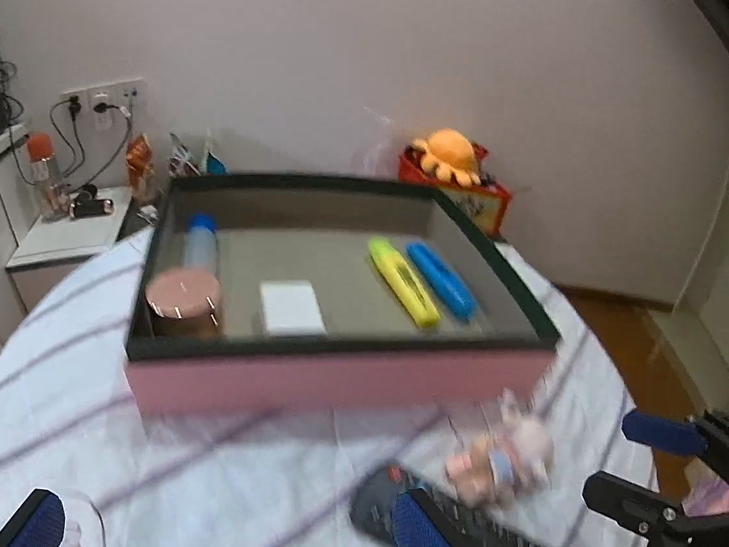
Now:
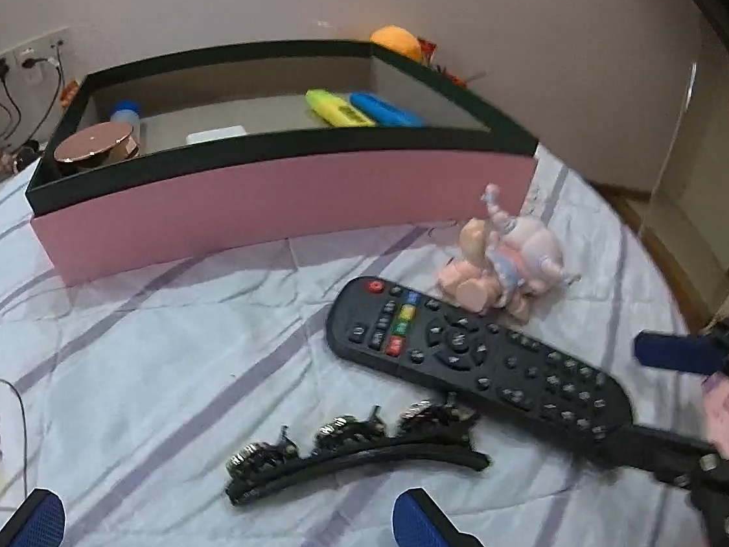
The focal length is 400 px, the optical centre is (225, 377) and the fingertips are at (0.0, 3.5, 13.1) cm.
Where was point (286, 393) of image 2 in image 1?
out of view
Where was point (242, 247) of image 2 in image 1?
[296, 415]
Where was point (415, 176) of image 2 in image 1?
[449, 374]
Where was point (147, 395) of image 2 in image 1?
[207, 538]
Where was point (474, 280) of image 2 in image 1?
[473, 481]
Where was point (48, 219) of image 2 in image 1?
[142, 370]
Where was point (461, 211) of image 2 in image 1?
[481, 395]
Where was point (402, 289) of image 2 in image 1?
[415, 478]
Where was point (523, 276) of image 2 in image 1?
[514, 472]
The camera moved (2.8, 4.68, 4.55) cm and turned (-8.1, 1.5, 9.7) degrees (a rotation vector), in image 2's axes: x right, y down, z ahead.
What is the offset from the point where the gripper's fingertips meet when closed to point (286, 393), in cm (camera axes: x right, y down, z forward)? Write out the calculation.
In image 1: out of view, so can't triangulate
Depth by eye ≈ 14.5 cm
Right of the camera = (x − centre x) × depth ÷ focal length = (286 − 225) × 14.5 ÷ 400 = 2.2 cm
Down from the camera = (y − centre y) × depth ÷ focal length = (393 − 377) × 14.5 ÷ 400 = 0.6 cm
Offset = (right, down, depth) − fingertips = (2.2, 0.6, 14.5) − (0.0, 3.5, 13.1) = (2.2, -2.9, 1.4) cm
Between the fingers? no
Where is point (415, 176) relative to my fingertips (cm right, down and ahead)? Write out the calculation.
In image 1: (449, 374)
Lens distortion: too large to triangulate
Depth by eye ≈ 16.8 cm
Right of the camera ≈ 9.7 cm
Down from the camera ≈ -10.2 cm
Offset = (right, down, depth) − fingertips = (9.7, -10.2, 16.8) − (0.0, 3.5, 13.1) = (9.7, -13.7, 3.7) cm
Between the fingers? no
